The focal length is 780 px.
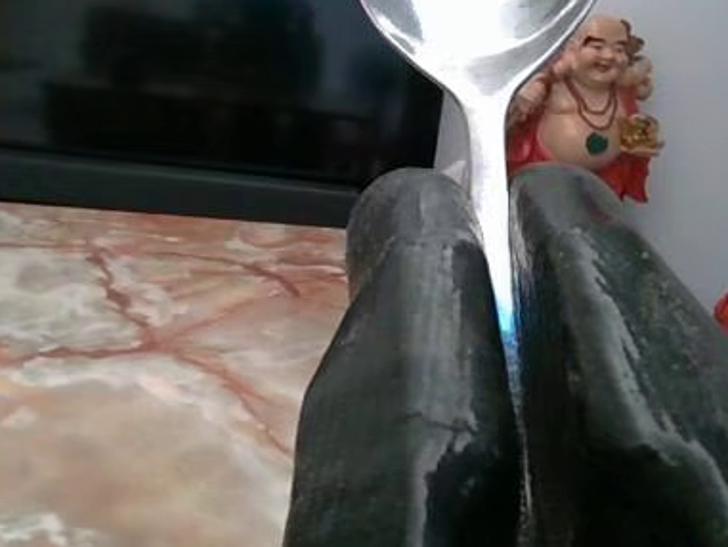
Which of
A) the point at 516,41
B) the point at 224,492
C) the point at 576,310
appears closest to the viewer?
the point at 576,310

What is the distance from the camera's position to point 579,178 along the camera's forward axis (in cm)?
9.1

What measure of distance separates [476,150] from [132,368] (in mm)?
428

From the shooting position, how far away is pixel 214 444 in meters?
0.425

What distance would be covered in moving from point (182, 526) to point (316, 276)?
1.175 ft

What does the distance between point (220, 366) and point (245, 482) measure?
128mm

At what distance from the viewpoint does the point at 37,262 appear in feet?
2.132

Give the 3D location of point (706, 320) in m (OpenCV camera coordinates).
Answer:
(0.030, 0.004, 0.067)

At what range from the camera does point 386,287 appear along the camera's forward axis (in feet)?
0.235

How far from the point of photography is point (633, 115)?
1349 mm

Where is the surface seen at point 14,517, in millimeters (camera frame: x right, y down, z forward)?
(-155, 108, 353)

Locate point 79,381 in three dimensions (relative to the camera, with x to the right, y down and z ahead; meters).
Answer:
(-0.171, 0.065, 0.473)

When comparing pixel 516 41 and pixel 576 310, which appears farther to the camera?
pixel 516 41

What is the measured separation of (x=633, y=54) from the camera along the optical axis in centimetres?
136.1

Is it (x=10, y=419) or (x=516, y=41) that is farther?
(x=10, y=419)

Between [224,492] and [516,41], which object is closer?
[516,41]

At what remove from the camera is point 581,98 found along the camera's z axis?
4.371 feet

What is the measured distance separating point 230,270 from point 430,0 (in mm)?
590

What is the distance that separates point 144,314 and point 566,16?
0.507 m

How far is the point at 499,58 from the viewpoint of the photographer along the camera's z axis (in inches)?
4.36

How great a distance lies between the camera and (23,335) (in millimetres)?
522

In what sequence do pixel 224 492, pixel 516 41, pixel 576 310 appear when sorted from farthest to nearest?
1. pixel 224 492
2. pixel 516 41
3. pixel 576 310
